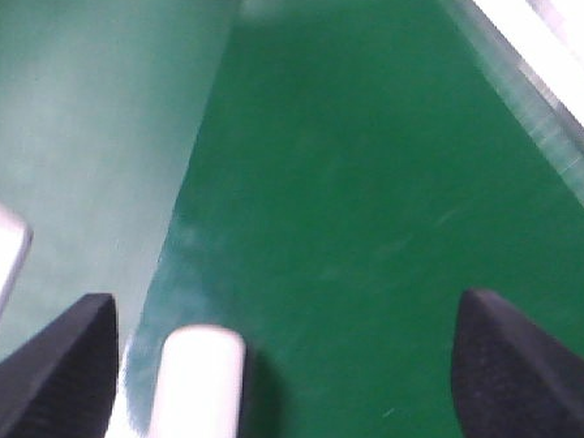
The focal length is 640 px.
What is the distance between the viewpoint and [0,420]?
0.077 metres

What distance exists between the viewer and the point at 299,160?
40.2cm

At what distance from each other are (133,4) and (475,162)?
0.259 metres

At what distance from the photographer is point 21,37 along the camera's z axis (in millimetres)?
442

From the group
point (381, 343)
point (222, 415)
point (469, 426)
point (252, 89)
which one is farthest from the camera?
point (252, 89)

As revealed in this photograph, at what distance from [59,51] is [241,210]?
17.6 cm

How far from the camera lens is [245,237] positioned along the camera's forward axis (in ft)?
1.258

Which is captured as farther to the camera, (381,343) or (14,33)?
(14,33)

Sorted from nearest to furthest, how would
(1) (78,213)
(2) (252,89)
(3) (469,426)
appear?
(3) (469,426) → (1) (78,213) → (2) (252,89)

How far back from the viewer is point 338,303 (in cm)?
36.7

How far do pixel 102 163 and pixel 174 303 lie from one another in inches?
4.07

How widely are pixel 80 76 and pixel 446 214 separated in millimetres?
255

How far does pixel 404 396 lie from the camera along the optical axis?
34.7cm

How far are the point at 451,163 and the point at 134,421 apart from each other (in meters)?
0.235

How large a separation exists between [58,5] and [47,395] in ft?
1.387

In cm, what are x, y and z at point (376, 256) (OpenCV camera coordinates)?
(4.9, 2.2, 37.7)

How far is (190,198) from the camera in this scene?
1.292ft

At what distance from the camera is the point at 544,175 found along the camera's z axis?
0.395 m

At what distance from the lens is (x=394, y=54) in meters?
0.432

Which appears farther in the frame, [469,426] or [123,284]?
[123,284]

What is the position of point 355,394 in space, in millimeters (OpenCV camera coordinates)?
(33, 92, 348)

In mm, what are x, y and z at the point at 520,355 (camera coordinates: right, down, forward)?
(32, 19, 94)
